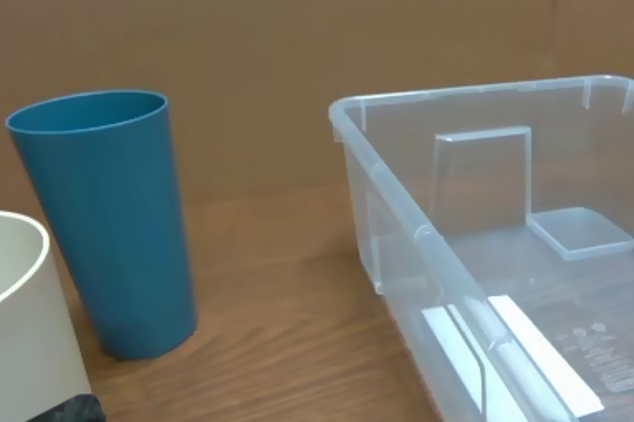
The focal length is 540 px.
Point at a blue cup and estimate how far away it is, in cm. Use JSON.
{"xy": [91, 138], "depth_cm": 29.0}
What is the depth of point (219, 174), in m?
0.60
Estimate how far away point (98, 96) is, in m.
0.36
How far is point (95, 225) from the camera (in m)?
0.32
